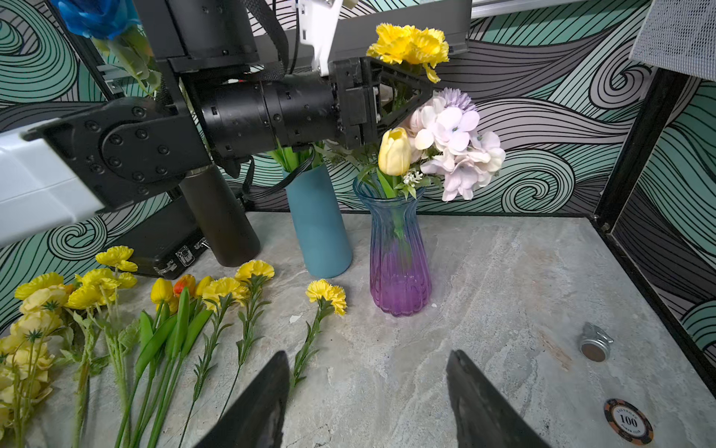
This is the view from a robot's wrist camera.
the purple vase offset from gripper (L/R):
Right by 49mm.
fingertip-to-carnation distance:
241mm.
the tulip offset from the fingertips along pointing direction:
183mm.
the purple vase approach-axis distance ahead of gripper:
241mm.
the tulip side-to-side offset relative to the gripper:
Right by 25mm.
